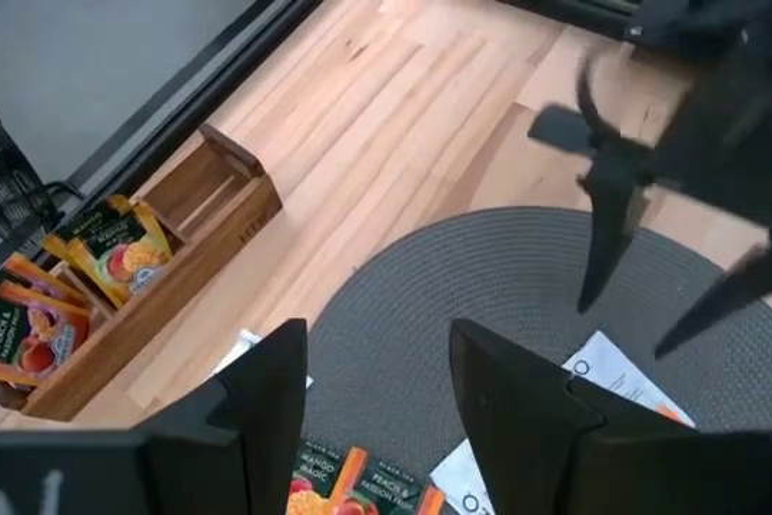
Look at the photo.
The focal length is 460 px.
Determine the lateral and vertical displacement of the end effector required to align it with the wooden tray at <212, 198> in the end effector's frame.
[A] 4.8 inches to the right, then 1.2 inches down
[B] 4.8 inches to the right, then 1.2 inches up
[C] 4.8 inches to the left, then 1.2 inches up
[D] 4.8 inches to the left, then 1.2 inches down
[D]

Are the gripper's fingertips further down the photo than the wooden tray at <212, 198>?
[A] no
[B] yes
[B]

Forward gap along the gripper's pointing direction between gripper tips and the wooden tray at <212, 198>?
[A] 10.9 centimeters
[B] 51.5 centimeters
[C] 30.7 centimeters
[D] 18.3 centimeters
[C]

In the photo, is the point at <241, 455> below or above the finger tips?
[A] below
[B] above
[A]

